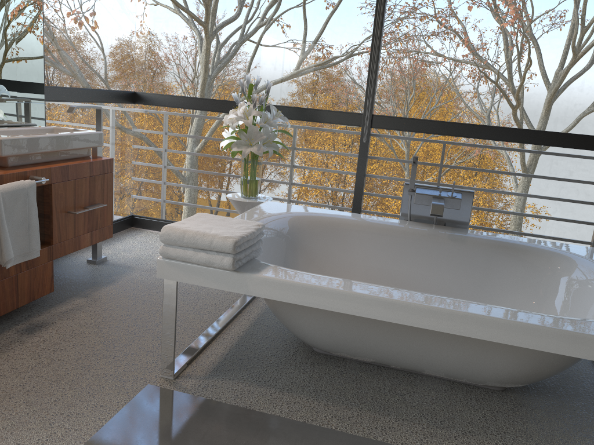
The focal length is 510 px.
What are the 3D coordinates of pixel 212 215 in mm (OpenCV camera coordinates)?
(-357, -9, 2162)

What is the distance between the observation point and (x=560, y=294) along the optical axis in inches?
99.0

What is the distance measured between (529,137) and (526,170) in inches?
527

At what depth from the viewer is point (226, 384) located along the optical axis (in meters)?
2.07

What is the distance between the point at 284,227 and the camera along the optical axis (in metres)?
2.82

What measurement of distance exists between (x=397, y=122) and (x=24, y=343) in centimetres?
255

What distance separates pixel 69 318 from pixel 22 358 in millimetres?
400

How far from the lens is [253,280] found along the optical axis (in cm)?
188

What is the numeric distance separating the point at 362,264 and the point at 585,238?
297 cm

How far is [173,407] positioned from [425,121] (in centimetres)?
244

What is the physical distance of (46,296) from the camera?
2737mm

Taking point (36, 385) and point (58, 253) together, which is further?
point (58, 253)

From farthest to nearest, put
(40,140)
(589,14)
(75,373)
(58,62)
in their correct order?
(58,62) → (589,14) → (40,140) → (75,373)

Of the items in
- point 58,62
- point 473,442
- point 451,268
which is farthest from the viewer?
point 58,62

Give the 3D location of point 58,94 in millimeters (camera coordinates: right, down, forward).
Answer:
(-1474, -762, 3177)

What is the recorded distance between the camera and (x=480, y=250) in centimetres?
275

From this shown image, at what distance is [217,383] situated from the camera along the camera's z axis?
207cm

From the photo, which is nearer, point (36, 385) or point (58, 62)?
point (36, 385)

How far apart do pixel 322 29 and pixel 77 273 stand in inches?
531

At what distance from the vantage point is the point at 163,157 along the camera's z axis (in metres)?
8.48

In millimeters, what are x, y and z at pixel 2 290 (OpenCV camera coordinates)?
(-1338, 333, 2339)

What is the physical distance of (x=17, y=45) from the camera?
2.79 meters

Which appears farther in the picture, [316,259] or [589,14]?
[589,14]
